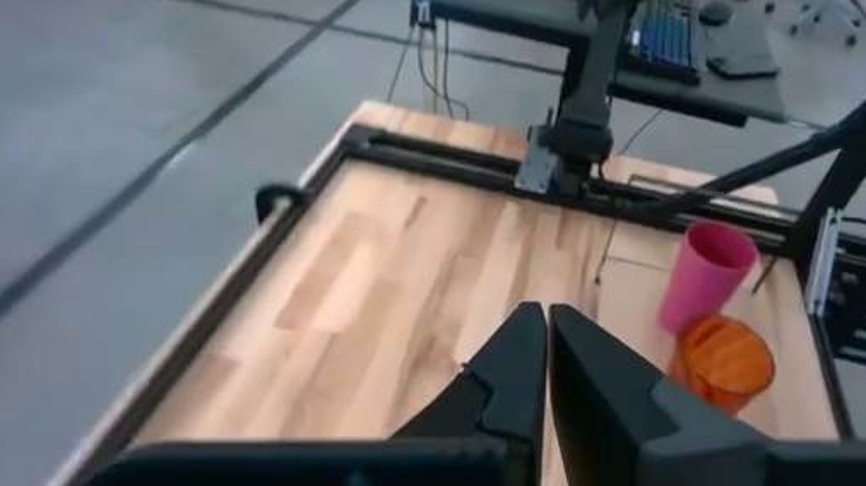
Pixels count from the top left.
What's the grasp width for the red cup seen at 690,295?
7.2cm
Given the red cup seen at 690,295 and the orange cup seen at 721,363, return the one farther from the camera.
the red cup
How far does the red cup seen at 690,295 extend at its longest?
14.7cm
